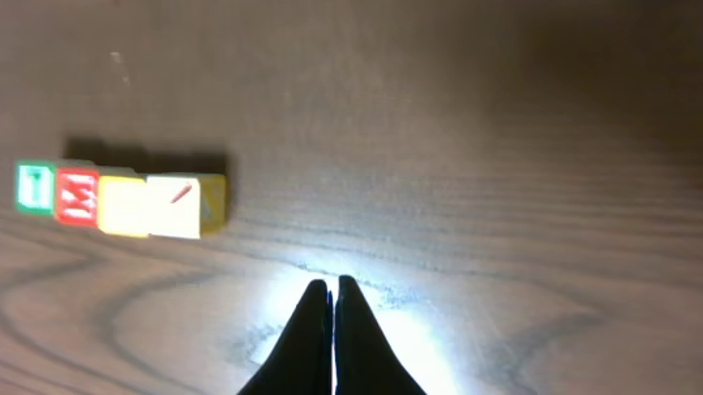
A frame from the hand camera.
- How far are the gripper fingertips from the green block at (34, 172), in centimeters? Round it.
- 22 cm.
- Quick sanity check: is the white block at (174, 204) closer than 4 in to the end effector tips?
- No.
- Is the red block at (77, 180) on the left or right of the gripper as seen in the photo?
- Left.
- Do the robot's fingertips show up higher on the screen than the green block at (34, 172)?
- No.
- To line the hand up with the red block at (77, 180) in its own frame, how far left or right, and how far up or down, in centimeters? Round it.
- Left: 14 cm, down: 4 cm.
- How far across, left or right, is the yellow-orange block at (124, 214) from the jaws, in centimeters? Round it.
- Left: 11 cm.
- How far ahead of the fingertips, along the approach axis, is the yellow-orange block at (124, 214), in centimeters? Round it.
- 12 cm.
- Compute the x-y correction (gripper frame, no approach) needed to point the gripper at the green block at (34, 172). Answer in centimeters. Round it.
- Left: 17 cm, down: 4 cm.
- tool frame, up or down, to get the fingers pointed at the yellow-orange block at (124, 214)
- Down.
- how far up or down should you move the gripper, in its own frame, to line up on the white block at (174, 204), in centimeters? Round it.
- Down: 4 cm.
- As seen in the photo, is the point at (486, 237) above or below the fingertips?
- Above.
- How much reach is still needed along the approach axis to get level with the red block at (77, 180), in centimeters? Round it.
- 13 cm.
